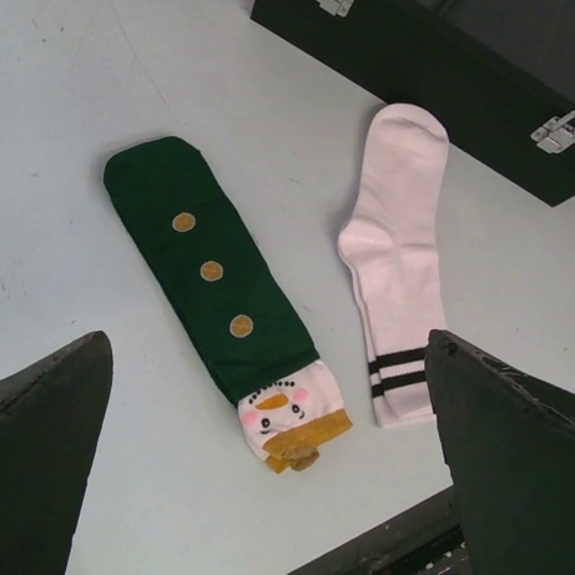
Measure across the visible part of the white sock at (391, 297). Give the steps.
True span ≈ 28.4 cm
Edge pixels: (390, 421), (394, 105)
Apparent span = √((394 − 390)² + (421 − 105)²) = 316 px
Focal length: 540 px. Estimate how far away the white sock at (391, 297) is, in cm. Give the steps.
Depth = focal length × true span ÷ apparent span = 540 × 28.4 ÷ 316 = 48.5 cm
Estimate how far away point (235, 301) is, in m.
0.397
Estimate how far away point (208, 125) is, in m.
0.455
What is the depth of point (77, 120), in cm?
42.5
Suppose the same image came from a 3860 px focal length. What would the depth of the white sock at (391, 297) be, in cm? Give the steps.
Depth = focal length × true span ÷ apparent span = 3860 × 28.4 ÷ 316 = 346.9 cm
